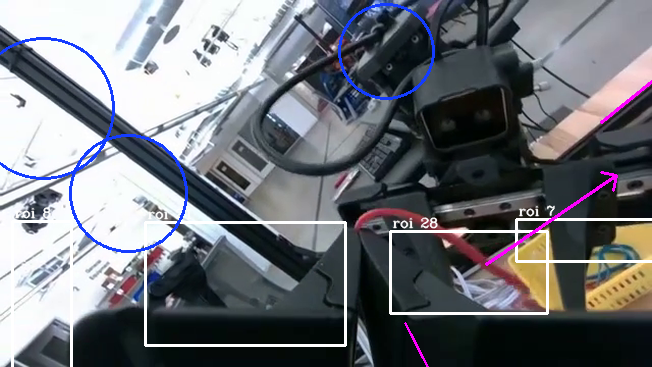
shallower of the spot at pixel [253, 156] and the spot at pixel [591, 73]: the spot at pixel [591, 73]
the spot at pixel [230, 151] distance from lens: 5.01 m
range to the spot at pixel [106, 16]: 2.98 m
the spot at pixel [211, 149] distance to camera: 4.90 m
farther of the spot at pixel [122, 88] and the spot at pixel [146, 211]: the spot at pixel [146, 211]
